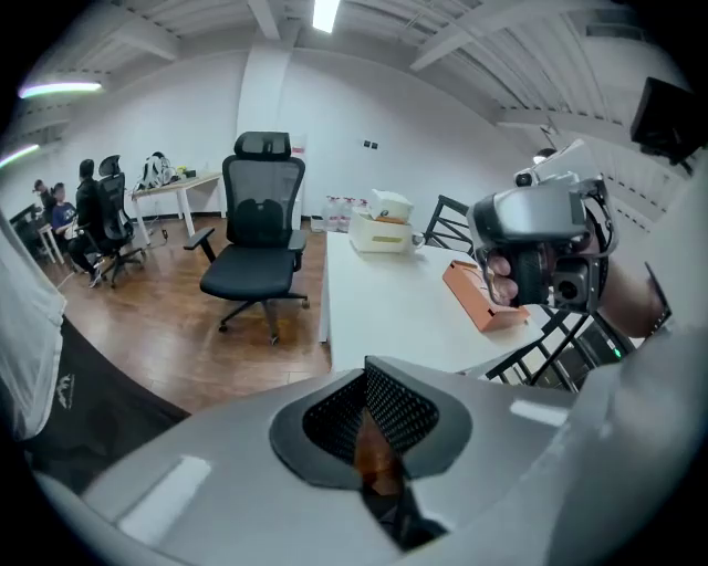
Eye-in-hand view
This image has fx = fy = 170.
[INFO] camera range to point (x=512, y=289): 10.2 cm
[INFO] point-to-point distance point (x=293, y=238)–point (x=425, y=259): 66.0 cm
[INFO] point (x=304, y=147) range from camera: 177.5 cm
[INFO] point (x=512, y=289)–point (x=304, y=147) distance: 252.0 cm
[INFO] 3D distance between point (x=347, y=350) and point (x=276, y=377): 81.5 cm
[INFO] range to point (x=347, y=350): 30.0 cm
